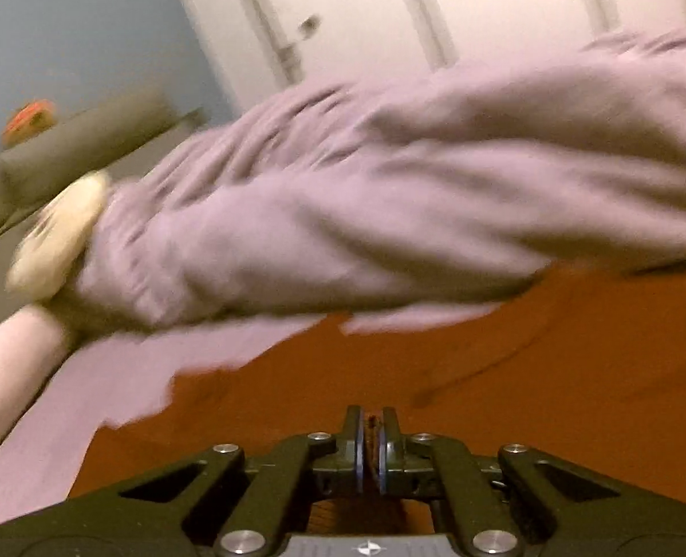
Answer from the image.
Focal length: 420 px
how far away is the garment at (563, 404) from the camera in this shot
198mm
What's the depth to the spot at pixel (330, 296)?
400mm
Depth of the spot at pixel (374, 375) from the viewer?
293mm
What's the length of the vector from the garment at (563, 404) to the spot at pixel (122, 28)?
2498mm
What's the range from the camera to the spot at pixel (408, 68)?
1913mm
